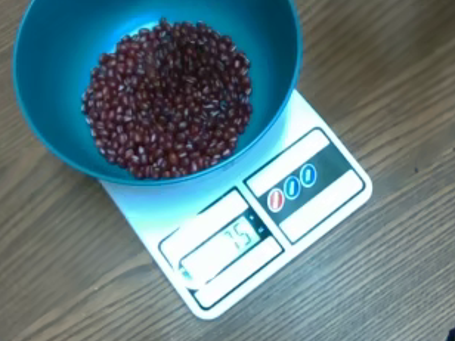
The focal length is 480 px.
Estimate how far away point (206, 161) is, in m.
0.312
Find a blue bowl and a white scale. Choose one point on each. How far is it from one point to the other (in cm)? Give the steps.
Blue bowl: at (96, 2), depth ~ 32.4 cm
White scale: at (225, 226), depth ~ 32.9 cm
Difference in the image plane ~ 17.5 cm
Depth difference = 32.9 - 32.4 = 0.5 cm
Straight-line distance = sqrt(difference in the image plane**2 + depth difference**2) = sqrt(17.5**2 + 0.5**2) = 17.5 cm
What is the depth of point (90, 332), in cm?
33.3
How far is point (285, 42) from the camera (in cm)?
28.9
